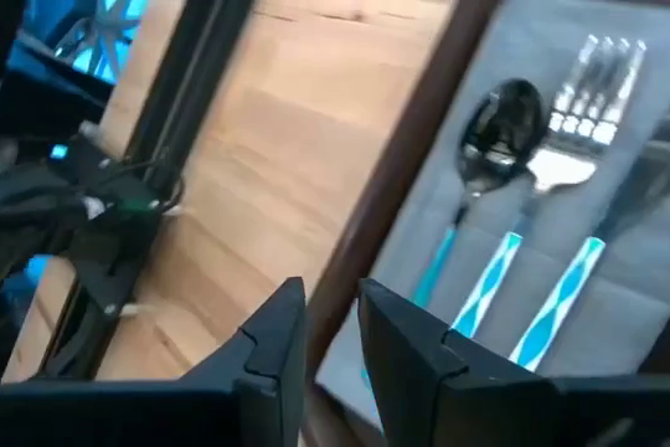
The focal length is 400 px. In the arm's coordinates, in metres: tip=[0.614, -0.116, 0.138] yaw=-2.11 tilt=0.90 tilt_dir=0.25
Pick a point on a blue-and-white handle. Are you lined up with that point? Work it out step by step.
Blue-and-white handle: pixel (532, 347)
Going straight down, the gripper lands at: (481, 305)
Gap right in the image ≈ 0.020 m
Gap up in the image ≈ -0.018 m
Image right, in the arm's axes = (cos(yaw), sin(yaw)) = (cos(-2.11), sin(-2.11)) = (-0.513, -0.858)
Image up, in the arm's axes = (-sin(yaw), cos(yaw)) = (0.858, -0.513)
Move = gap right * image right + gap up * image up = 0.020 * (-0.513, -0.858) + (-0.018) * (0.858, -0.513) = (-0.026, -0.008) m
New position = tip + move = (0.614, -0.116) + (-0.026, -0.008) = (0.588, -0.124) m
Distance to move = sqrt((-0.026)^2 + (-0.008)^2) = 0.027 m
Lined up (within 0.02 m)? 0.027 >= 0.02, so no
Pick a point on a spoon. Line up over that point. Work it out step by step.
Spoon: pixel (505, 128)
Going straight down, the gripper lands at: (481, 305)
Gap right in the image ≈ 0.022 m
Gap up in the image ≈ 0.082 m
Image right, in the arm's axes = (cos(yaw), sin(yaw)) = (cos(-2.11), sin(-2.11)) = (-0.513, -0.858)
Image up, in the arm's axes = (-sin(yaw), cos(yaw)) = (0.858, -0.513)
Move = gap right * image right + gap up * image up = 0.022 * (-0.513, -0.858) + 0.082 * (0.858, -0.513) = (0.059, -0.061) m
New position = tip + move = (0.614, -0.116) + (0.059, -0.061) = (0.673, -0.177) m
Distance to move = sqrt(0.059^2 + (-0.061)^2) = 0.085 m
Lined up before the move (within 0.02 m)? 0.085 >= 0.02, so no
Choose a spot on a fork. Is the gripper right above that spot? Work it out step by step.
Fork: pixel (591, 101)
Going straight down, the gripper lands at: (481, 305)
Gap right in the image ≈ 0.057 m
Gap up in the image ≈ 0.089 m
Image right, in the arm's axes = (cos(yaw), sin(yaw)) = (cos(-2.11), sin(-2.11)) = (-0.513, -0.858)
Image up, in the arm's axes = (-sin(yaw), cos(yaw)) = (0.858, -0.513)
Move = gap right * image right + gap up * image up = 0.057 * (-0.513, -0.858) + 0.089 * (0.858, -0.513) = (0.047, -0.095) m
New position = tip + move = (0.614, -0.116) + (0.047, -0.095) = (0.661, -0.211) m
Distance to move = sqrt(0.047^2 + (-0.095)^2) = 0.106 m
Lined up (within 0.02 m)? 0.106 >= 0.02, so no
